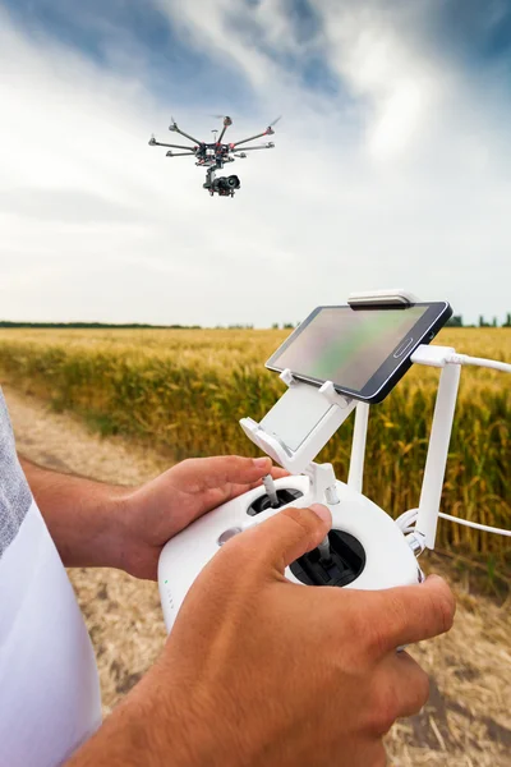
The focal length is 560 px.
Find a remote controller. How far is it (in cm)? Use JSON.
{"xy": [348, 540], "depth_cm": 33.3}
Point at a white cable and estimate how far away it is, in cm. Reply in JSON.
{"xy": [411, 519], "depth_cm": 38.5}
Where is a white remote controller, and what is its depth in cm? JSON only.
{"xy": [312, 482], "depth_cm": 35.2}
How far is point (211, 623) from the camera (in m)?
0.229
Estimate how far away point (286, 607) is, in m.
0.232
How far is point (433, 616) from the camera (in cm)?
25.7
